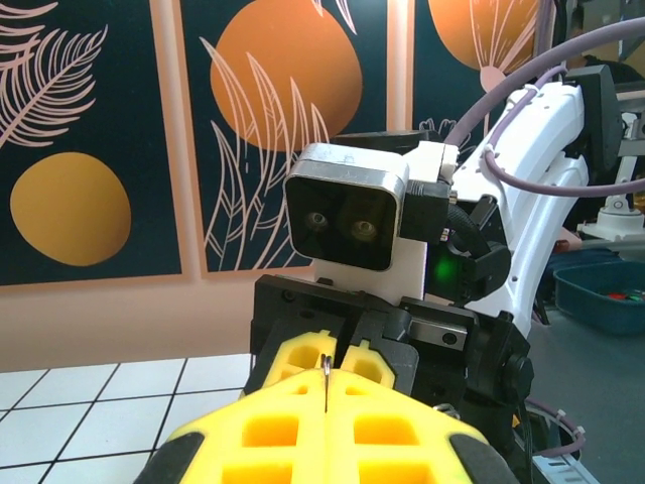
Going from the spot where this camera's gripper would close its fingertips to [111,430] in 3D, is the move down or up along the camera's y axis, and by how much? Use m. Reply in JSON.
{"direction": "down", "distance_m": 0.183}

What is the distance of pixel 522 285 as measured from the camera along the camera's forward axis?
371 mm

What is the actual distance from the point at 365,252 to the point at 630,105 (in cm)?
49.3

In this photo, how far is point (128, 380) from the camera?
1.832ft

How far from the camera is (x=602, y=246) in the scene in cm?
85.7

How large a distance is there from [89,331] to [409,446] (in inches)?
29.01

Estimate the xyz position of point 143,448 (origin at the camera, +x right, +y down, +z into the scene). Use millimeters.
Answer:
(-193, 223, 431)

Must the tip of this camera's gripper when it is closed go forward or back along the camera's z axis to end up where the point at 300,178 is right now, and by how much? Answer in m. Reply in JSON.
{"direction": "forward", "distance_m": 0.045}

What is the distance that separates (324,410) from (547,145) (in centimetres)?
36.7

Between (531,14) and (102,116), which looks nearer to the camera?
(102,116)

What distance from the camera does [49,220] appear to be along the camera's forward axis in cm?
62.3

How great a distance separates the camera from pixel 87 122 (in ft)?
1.960

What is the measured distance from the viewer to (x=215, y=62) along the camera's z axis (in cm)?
59.9

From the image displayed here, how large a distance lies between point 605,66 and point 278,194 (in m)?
0.450

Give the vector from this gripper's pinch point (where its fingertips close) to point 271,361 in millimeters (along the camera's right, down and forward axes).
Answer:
(-19, 8, 50)

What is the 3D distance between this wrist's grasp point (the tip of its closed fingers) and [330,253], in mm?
75

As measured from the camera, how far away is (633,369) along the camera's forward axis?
551mm

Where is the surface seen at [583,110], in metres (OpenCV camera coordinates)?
(0.249, -0.127, 0.375)

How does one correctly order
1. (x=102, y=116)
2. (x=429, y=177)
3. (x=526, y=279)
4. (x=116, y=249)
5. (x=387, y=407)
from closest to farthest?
(x=387, y=407), (x=429, y=177), (x=526, y=279), (x=102, y=116), (x=116, y=249)

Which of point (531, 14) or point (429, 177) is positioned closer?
point (429, 177)

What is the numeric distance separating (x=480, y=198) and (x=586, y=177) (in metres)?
0.175

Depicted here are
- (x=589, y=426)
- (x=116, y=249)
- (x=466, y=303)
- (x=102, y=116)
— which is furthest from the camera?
(x=116, y=249)

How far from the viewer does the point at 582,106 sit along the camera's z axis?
37.3 cm

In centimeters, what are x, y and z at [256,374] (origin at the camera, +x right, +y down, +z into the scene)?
(-2.3, 4.6, 14.0)

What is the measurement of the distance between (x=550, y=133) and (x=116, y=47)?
585 millimetres

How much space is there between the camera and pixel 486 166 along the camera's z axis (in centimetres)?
33.7

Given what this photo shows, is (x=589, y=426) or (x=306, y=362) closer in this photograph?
(x=306, y=362)
